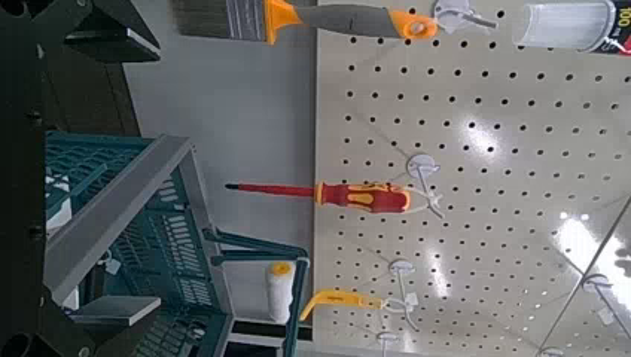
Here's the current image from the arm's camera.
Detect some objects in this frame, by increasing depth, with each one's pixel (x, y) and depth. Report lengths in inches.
1. clear plastic tube: [575, 26], 9.7 in
2. paint brush: [232, 20], 11.0 in
3. red yellow screwdriver: [375, 197], 13.3 in
4. metal pegboard hook: [423, 165], 16.0 in
5. teal plastic basket: [161, 255], 16.1 in
6. white paint roller: [280, 275], 16.4 in
7. yellow hook tool: [326, 296], 17.6 in
8. metal pegboard hook: [594, 283], 18.5 in
9. metal pegboard hook: [401, 268], 19.5 in
10. metal pegboard hook: [384, 338], 22.9 in

